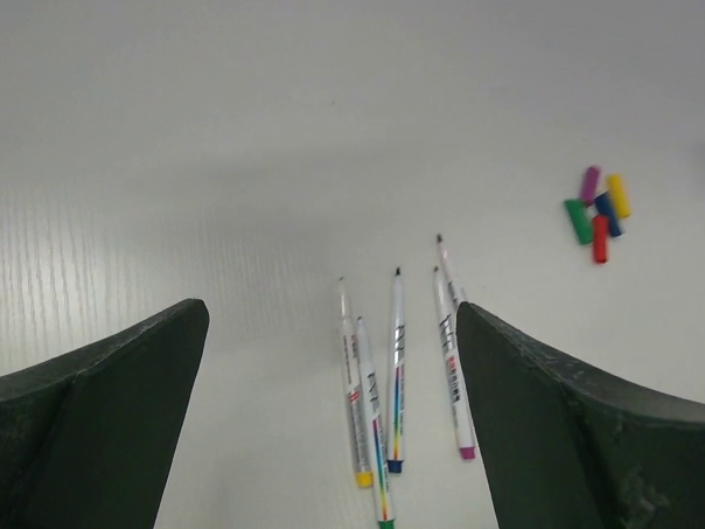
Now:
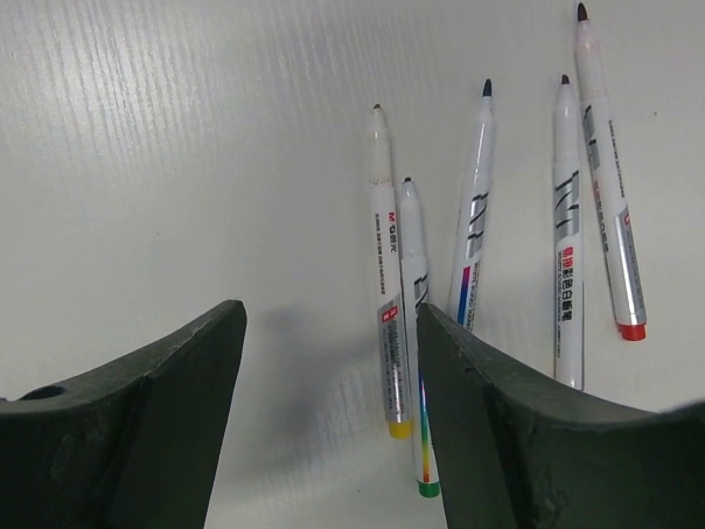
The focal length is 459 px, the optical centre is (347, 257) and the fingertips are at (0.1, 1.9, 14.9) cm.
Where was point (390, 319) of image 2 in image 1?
[354, 400]
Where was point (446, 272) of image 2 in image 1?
[384, 372]
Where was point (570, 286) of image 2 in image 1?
[456, 379]
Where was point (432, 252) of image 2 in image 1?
[375, 361]
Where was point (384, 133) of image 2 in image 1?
[345, 293]
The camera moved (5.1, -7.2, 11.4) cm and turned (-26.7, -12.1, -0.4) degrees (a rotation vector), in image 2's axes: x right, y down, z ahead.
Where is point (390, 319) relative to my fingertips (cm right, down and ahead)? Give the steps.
Same point in image 1: (354, 400)
Lens distortion: small
Corrected for the turn = (354, 400) rotated by (26.7, 12.1, 0.4) degrees = (452, 181)
Parallax in y = 181 - 319 = -138 px
Pixels from centre = 181 - 257 = -76 px
Depth = (focal length * move down - pixels from centre * move ahead) / parallax = (459 * (-7.2) - (-76) * 11.4) / (-138) = (-3304.8 - (-866.4)) / (-138) = -2438.4 / (-138) = 17.7 cm
Right of the camera = (x - centre x) * depth / focal length = (390 - 347) * 17.7 / 459 = 1.7 cm
Down from the camera = (y - centre y) * depth / focal length = (319 - 257) * 17.7 / 459 = 2.4 cm
Offset = (right, down, depth) - fingertips = (1.7, 2.4, 17.7) - (0.1, 1.9, 14.9) = (1.6, 0.5, 2.8) cm
Would the fingertips close on that exact spot? no
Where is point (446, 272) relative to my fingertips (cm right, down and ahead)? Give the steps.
Same point in image 1: (384, 372)
Lens distortion: small
Corrected for the turn = (384, 372) rotated by (26.7, 12.1, 0.4) degrees = (486, 154)
Parallax in y = 154 - 272 = -118 px
Pixels from centre = 154 - 257 = -103 px
Depth = (focal length * move down - pixels from centre * move ahead) / parallax = (459 * (-7.2) - (-103) * 11.4) / (-118) = (-3304.8 - (-1174.2)) / (-118) = -2130.6 / (-118) = 18.1 cm
Right of the camera = (x - centre x) * depth / focal length = (446 - 347) * 18.1 / 459 = 3.9 cm
Down from the camera = (y - centre y) * depth / focal length = (272 - 257) * 18.1 / 459 = 0.6 cm
Offset = (right, down, depth) - fingertips = (3.9, 0.6, 18.1) - (0.1, 1.9, 14.9) = (3.8, -1.3, 3.2) cm
Would the fingertips close on that exact spot? no
